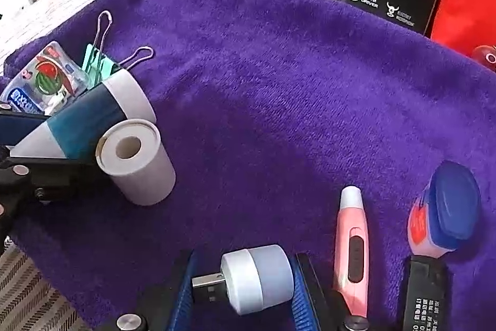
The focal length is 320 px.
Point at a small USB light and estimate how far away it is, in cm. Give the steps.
Pixel: (253, 278)
Edges: (234, 251), (249, 313)
Span in pixels = √((249 - 234)² + (313 - 251)²) = 64 px
True span ≈ 2.2 cm
Distance = focal length × true span / span in pixels = 320 × 2.2 / 64 = 11.0 cm
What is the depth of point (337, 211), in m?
0.141
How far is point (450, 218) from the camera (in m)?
0.101
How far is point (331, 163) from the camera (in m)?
0.154
